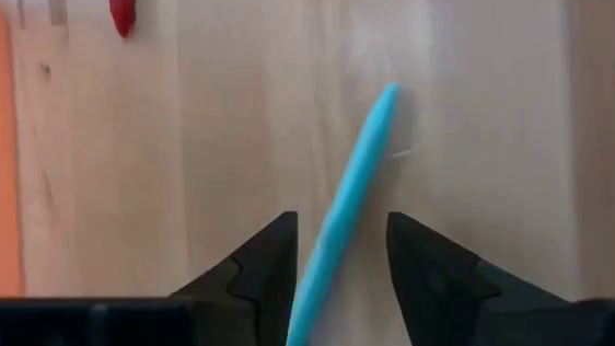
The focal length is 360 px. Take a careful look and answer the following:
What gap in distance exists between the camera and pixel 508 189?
11.4cm

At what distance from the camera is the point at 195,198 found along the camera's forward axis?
0.418 feet

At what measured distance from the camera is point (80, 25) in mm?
134

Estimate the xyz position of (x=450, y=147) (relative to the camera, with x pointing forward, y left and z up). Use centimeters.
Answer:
(11.6, -4.8, 0.9)

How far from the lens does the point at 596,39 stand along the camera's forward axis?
11.1 centimetres

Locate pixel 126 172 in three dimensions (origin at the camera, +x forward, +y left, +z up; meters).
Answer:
(0.131, 0.066, 0.000)

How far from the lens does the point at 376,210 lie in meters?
0.119

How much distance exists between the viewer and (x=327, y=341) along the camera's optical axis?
4.76 inches

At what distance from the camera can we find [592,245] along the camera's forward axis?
11.1cm

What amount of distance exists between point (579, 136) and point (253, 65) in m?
0.111

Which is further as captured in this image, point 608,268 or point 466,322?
point 608,268

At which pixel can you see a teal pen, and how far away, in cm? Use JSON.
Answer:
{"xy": [349, 203], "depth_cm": 11.9}

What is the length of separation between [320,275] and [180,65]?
90 mm

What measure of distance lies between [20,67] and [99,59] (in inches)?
1.29

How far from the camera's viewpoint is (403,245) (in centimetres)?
8.7

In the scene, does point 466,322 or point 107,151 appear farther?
point 107,151

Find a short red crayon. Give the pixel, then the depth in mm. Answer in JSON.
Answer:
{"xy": [123, 0], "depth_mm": 127}

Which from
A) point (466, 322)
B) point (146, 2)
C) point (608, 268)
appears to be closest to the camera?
point (466, 322)
